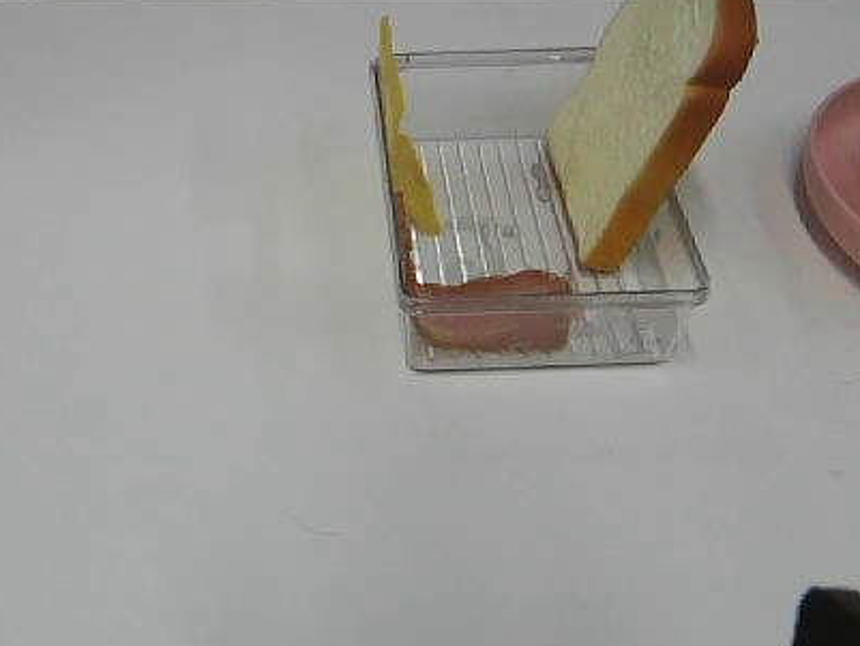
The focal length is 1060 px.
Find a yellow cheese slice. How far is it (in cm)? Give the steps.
Position in the image: (404, 159)
Endpoints: (379, 57), (426, 233)
Size in pixels = sqrt((426 - 379)^2 + (233 - 57)^2) = 182 px
Real size ≈ 9.1 cm
Distance from the camera = focal length * real size / size in pixels = 1060 * 9.1 / 182 = 53.0 cm
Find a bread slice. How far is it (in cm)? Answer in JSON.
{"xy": [629, 131], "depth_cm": 49.1}
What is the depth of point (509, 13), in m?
0.679
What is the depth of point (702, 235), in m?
0.543
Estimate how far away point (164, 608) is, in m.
0.396
